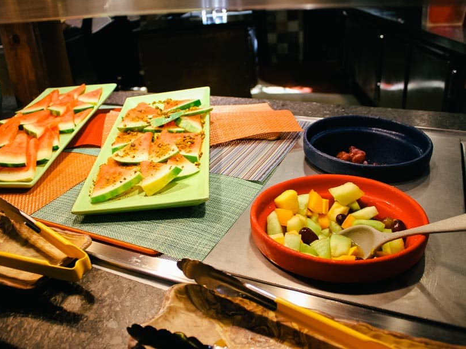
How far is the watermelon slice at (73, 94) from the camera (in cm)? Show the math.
Edge pixels: (58, 100), (85, 86)
Actual size ≈ 13.3 cm
Size in the image = √((85 − 58)² + (100 − 86)²) = 30 px
Focal length ≈ 400 px
Depth = focal length × actual size ÷ size in the image = 400 × 13.3 ÷ 30 = 177.3 cm
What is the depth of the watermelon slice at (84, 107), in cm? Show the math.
Edge pixels: (73, 110), (94, 104)
Actual size ≈ 8.6 cm
Size in the image = √((94 − 73)² + (110 − 104)²) = 22 px
Depth = focal length × actual size ÷ size in the image = 400 × 8.6 ÷ 22 = 156.4 cm
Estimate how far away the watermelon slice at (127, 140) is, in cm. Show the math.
Edge pixels: (112, 151), (143, 132)
Actual size ≈ 12.1 cm
Size in the image = √((143 − 112)² + (151 − 132)²) = 36 px
Depth = focal length × actual size ÷ size in the image = 400 × 12.1 ÷ 36 = 134.4 cm
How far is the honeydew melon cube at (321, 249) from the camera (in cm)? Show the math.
Edge pixels: (309, 245), (330, 245)
Actual size ≈ 4.1 cm
Size in the image = 330 − 309 = 21 px
Depth = focal length × actual size ÷ size in the image = 400 × 4.1 ÷ 21 = 78.1 cm
